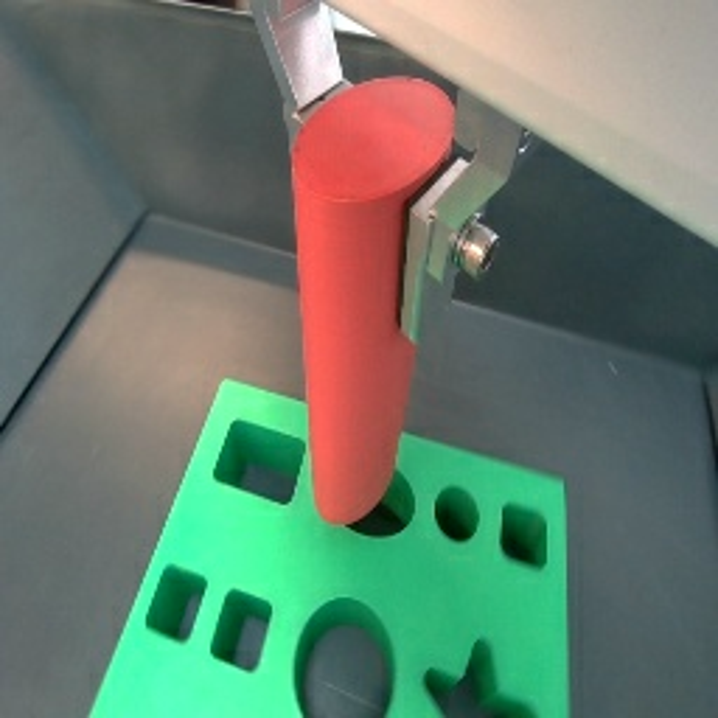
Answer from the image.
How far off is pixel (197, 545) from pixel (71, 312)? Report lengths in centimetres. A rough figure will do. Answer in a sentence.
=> The distance of pixel (71, 312) from pixel (197, 545) is about 24 centimetres.
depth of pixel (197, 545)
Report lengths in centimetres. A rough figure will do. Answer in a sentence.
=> The camera is separated from pixel (197, 545) by 25 centimetres.
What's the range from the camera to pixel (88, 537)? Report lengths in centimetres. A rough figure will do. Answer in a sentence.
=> In camera coordinates, pixel (88, 537) has a depth of 30 centimetres.
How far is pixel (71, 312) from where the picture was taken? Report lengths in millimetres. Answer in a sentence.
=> Measured from the camera, pixel (71, 312) is 390 millimetres away.
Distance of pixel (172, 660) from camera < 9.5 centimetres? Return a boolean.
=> false
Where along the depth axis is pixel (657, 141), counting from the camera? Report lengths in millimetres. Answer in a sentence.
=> Looking through the camera, pixel (657, 141) is about 65 millimetres away.
